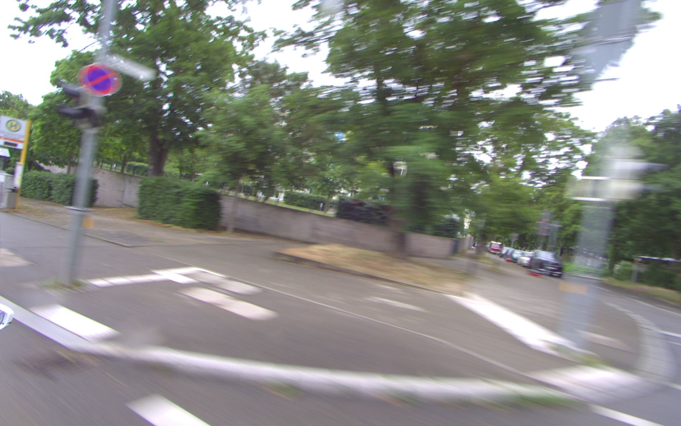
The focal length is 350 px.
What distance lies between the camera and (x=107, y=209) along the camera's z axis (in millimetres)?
20062

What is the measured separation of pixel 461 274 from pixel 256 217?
9790mm

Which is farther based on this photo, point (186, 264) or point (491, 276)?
point (491, 276)

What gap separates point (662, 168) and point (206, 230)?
91.3 ft

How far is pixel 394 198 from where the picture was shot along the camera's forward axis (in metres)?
9.67

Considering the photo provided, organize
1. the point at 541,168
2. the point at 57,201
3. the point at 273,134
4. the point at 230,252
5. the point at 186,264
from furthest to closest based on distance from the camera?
1. the point at 541,168
2. the point at 57,201
3. the point at 273,134
4. the point at 230,252
5. the point at 186,264

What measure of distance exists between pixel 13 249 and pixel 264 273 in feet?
15.9

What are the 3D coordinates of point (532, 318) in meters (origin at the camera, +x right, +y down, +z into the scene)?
(3.72, 1.81, 6.86)

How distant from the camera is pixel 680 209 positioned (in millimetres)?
19708

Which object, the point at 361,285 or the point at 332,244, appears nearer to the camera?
the point at 361,285

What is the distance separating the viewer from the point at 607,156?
16.6 feet

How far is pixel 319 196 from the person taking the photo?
48050 mm

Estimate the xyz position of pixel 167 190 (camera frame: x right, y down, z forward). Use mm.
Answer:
(-7336, -1314, 14717)

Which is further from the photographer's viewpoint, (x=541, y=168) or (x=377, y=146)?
(x=541, y=168)

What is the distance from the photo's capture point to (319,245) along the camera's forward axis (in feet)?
39.7

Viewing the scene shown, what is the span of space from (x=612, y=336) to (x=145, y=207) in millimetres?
16811

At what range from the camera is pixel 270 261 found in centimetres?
895

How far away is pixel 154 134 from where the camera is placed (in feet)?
53.9

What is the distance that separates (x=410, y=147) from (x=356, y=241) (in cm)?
728

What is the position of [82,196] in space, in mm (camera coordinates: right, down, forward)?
(-14734, -1401, 19869)

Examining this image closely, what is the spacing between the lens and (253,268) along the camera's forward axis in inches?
313

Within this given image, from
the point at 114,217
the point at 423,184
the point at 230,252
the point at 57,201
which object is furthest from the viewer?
the point at 57,201

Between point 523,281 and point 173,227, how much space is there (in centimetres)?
1396
